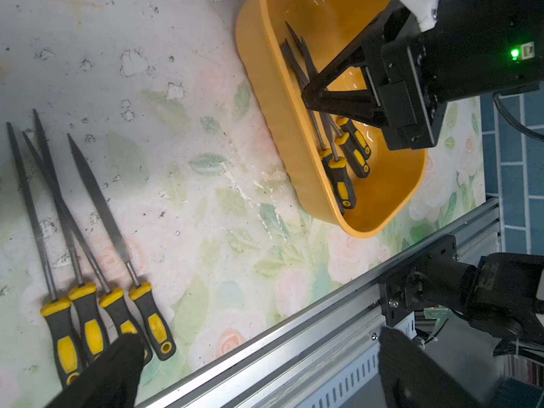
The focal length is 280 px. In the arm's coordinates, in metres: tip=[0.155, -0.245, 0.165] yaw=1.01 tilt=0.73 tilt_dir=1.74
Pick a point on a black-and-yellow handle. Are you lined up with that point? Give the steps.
Black-and-yellow handle: pixel (161, 339)
Where the gripper would land if lowered vertically: (154, 237)
Gap right in the image: about 0.003 m
Gap up in the image: about -0.072 m
Image right, in the arm's axes = (cos(yaw), sin(yaw)) = (cos(1.01), sin(1.01)) = (0.532, 0.847)
Image up, in the arm's axes = (-sin(yaw), cos(yaw)) = (-0.847, 0.532)
Move = gap right * image right + gap up * image up = 0.003 * (0.532, 0.847) + (-0.072) * (-0.847, 0.532) = (0.063, -0.036) m
New position = tip + move = (0.155, -0.245) + (0.063, -0.036) = (0.218, -0.281) m
Length of the move = sqrt(0.063^2 + (-0.036)^2) = 0.073 m
Lined up (within 0.02 m)? 0.073 >= 0.02, so no
